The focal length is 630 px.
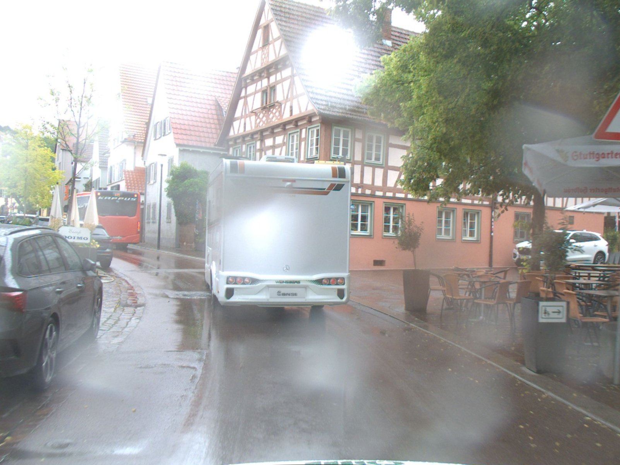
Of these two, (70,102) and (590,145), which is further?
(70,102)

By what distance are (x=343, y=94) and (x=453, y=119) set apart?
1300cm

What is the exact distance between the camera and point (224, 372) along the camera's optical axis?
993 centimetres

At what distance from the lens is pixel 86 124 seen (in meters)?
18.1

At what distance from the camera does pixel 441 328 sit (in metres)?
9.71

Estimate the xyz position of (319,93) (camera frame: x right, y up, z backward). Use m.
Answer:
(0.35, 4.92, -23.26)

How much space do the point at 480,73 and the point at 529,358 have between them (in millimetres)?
5467

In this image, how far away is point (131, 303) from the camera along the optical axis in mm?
12729

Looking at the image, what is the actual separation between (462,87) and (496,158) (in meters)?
3.25

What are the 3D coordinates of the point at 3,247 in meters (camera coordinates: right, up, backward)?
(-2.49, -0.12, -5.14)

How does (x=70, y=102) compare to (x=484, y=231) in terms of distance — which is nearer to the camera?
(x=70, y=102)

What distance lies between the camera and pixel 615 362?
652 cm

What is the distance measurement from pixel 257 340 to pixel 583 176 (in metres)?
6.44

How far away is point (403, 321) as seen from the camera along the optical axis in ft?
34.5

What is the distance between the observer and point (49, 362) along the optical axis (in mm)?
5023

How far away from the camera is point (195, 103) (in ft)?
129

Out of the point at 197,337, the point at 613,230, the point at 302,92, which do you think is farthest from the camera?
the point at 613,230

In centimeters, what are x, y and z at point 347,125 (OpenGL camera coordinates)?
(140, 378, -2321)

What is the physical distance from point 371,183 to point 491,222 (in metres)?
6.50

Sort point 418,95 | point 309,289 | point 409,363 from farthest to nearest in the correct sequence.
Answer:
point 418,95
point 309,289
point 409,363

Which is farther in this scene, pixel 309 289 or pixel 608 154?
pixel 309 289

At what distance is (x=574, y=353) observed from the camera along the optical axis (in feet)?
25.6

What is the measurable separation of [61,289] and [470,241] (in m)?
22.2
